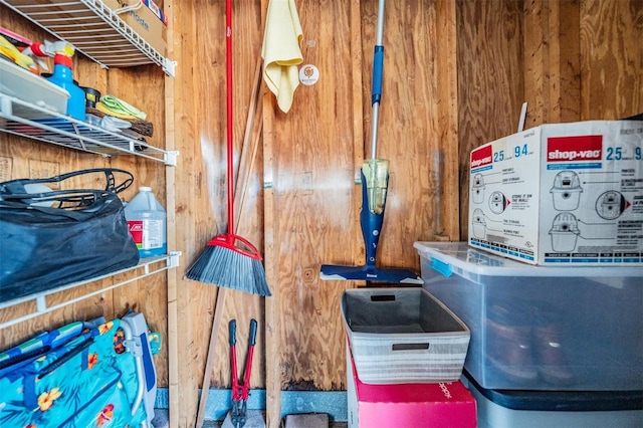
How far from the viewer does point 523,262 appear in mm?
644

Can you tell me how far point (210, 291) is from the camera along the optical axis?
115 cm

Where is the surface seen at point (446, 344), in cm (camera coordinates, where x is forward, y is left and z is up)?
(64, -32, -33)

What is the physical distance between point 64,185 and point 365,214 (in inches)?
41.7

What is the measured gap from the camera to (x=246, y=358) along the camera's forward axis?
1.16 meters

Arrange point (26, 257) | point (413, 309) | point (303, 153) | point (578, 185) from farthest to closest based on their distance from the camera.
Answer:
point (303, 153), point (413, 309), point (578, 185), point (26, 257)

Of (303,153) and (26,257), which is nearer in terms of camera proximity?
(26,257)

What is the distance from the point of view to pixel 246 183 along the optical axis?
1096 mm

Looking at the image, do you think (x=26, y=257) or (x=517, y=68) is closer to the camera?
(x=26, y=257)

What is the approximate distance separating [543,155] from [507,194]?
0.13m

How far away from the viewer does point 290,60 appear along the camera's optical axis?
3.06 ft

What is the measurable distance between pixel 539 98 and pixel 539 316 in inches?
35.6

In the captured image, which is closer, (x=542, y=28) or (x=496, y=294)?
(x=496, y=294)

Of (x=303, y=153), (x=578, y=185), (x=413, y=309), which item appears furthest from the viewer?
(x=303, y=153)

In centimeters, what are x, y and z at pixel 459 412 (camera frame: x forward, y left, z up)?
(60, -33, -48)

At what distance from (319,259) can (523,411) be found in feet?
2.56

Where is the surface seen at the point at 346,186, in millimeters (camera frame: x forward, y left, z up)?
(1143, -113, 126)

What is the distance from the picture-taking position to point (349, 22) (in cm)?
113

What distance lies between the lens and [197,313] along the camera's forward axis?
1109 millimetres

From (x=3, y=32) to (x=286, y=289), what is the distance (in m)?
1.12

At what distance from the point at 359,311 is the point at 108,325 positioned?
2.81ft

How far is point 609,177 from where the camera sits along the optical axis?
58cm

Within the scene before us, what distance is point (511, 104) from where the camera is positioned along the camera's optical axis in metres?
1.13
